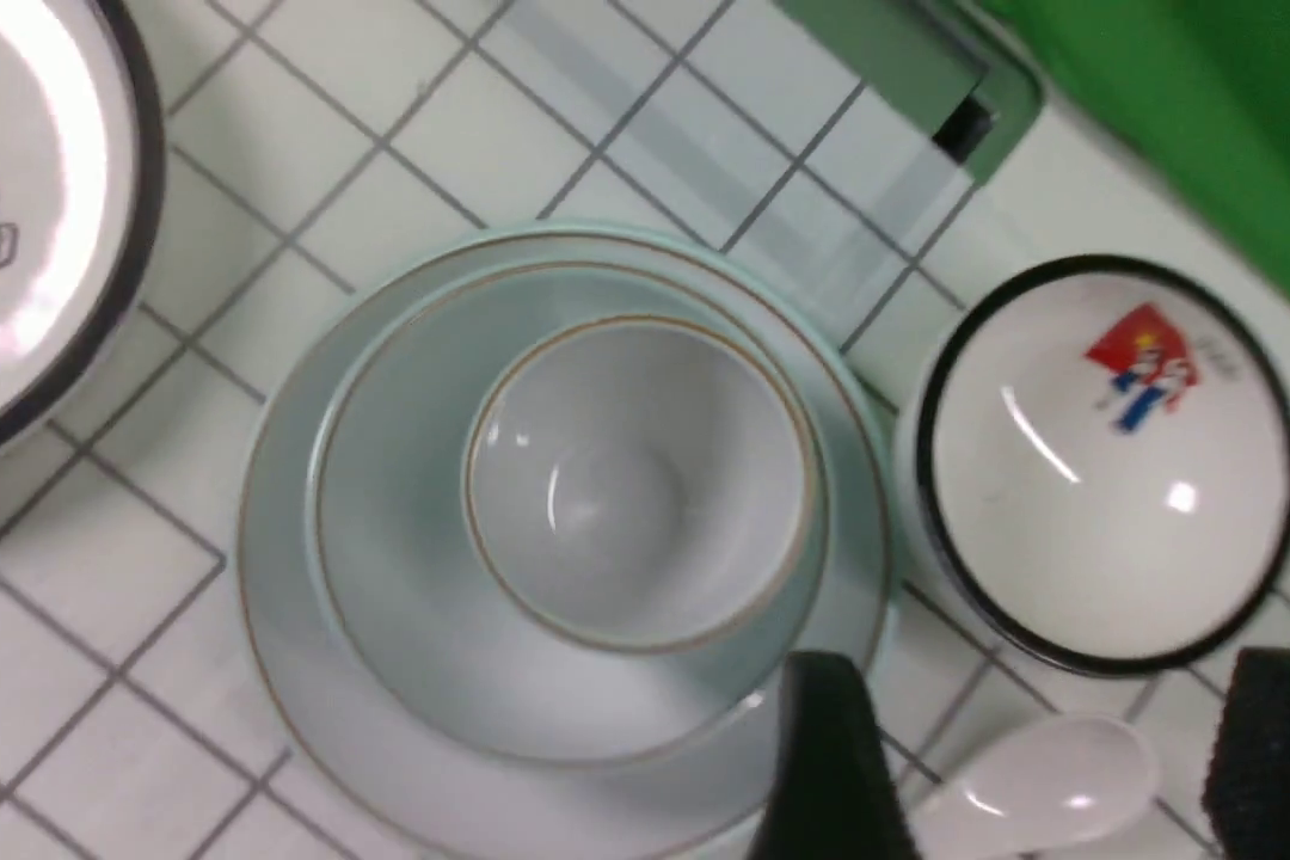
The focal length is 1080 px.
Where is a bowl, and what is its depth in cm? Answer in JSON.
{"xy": [639, 481], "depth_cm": 30.2}
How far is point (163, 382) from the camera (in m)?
0.289
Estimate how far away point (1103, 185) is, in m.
0.344
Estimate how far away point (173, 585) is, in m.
0.284
